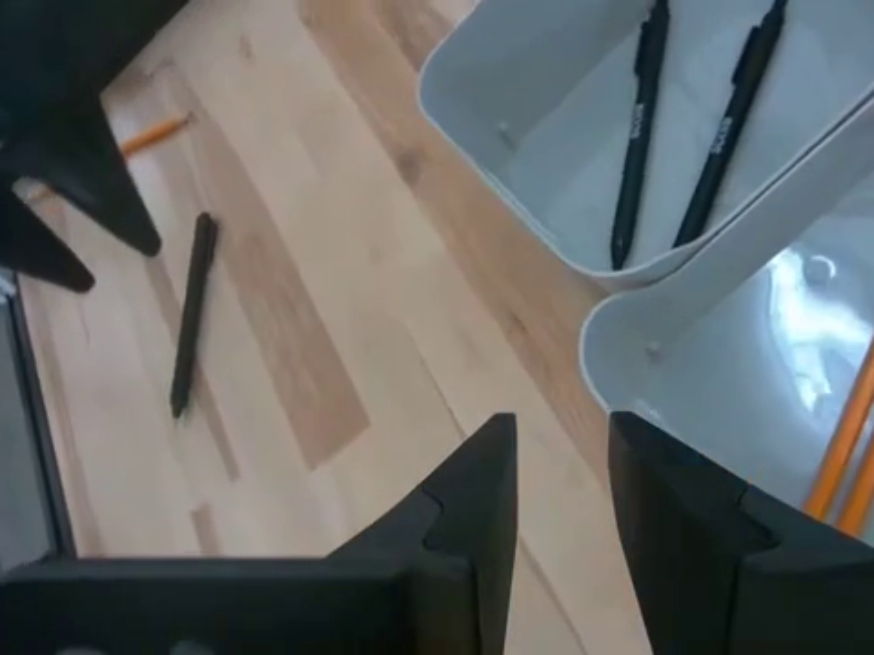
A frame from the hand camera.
Q: If you push the black pen at (749, 73) toward the centre of the photo, on which side of it are you, left or right?
A: right
Q: Would tapping the black pen at (749, 73) from the left move it closer to the middle of the image?
A: no
Q: If we cropped this photo down to only its right half, would the part of the pencil bin at (732, 366) still be in it?
A: yes
